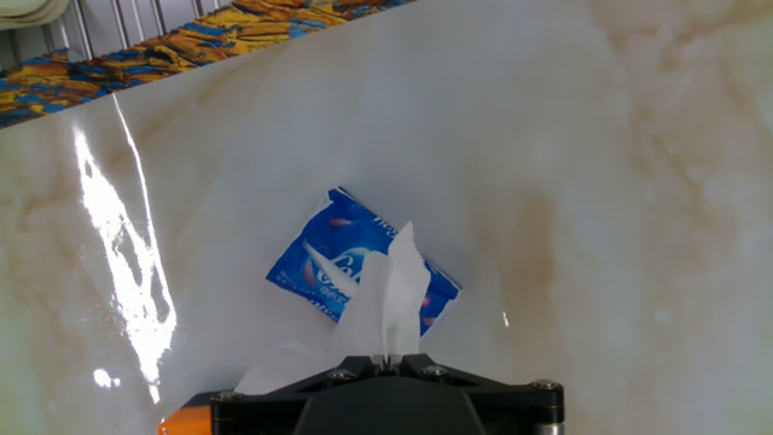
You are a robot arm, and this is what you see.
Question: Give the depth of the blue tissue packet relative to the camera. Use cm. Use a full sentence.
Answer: From the viewpoint of this photo, the blue tissue packet is 44.6 centimetres away.

